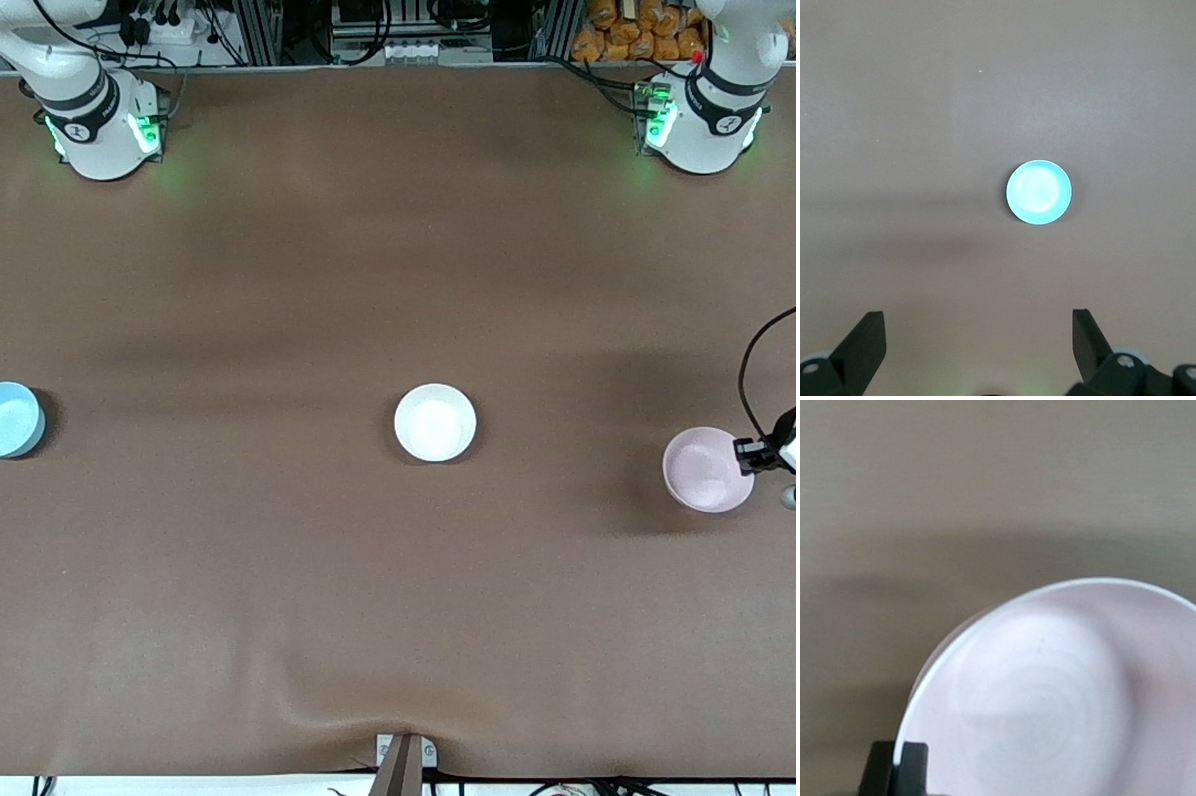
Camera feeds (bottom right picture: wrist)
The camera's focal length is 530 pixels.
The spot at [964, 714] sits 19.3 cm from the camera.
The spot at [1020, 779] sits 20.1 cm from the camera.
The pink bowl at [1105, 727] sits 20.3 cm from the camera.
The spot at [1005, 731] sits 19.8 cm from the camera.
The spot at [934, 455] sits 24.3 cm from the camera.
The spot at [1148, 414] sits 26.5 cm from the camera.
